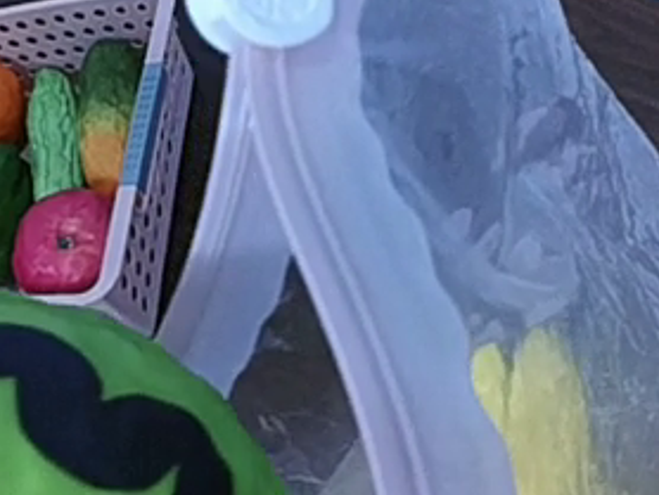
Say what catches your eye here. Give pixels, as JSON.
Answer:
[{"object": "zipper", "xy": [356, 394]}]

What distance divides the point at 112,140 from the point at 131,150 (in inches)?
1.66

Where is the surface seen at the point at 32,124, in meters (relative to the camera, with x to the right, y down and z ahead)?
(-0.192, -0.079, 0.492)

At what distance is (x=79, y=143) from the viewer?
1.538 ft

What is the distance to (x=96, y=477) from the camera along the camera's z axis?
0.071 meters

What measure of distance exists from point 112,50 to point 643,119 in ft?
1.090

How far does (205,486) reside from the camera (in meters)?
0.077

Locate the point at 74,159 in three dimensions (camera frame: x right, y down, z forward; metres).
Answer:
(-0.157, -0.054, 0.479)

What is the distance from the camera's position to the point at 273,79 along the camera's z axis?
81 mm

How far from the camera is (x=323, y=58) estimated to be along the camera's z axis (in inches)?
3.32

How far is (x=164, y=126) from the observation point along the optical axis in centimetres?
44.6

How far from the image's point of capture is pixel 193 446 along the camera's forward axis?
0.079m

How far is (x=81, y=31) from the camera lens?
49.8 centimetres
